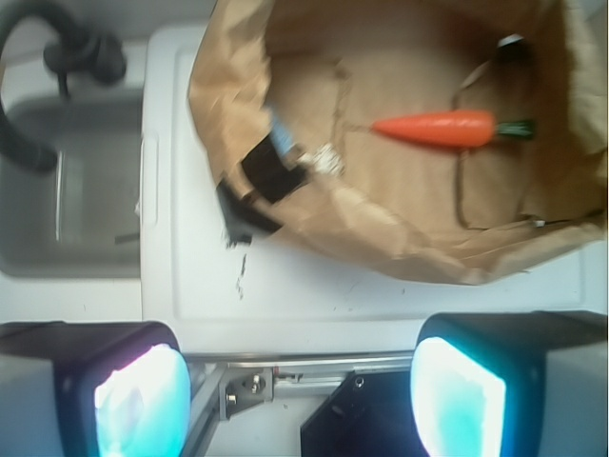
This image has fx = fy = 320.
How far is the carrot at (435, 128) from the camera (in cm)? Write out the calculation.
Actual span ≈ 12.7 cm
Opposite edges: (372, 128), (534, 128)
Span in pixels = 534 − 372 = 162 px
Depth = focal length × actual span ÷ span in pixels = 320 × 12.7 ÷ 162 = 25.1 cm
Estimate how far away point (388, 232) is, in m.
0.138
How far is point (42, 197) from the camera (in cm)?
32.2
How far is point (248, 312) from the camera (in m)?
0.256
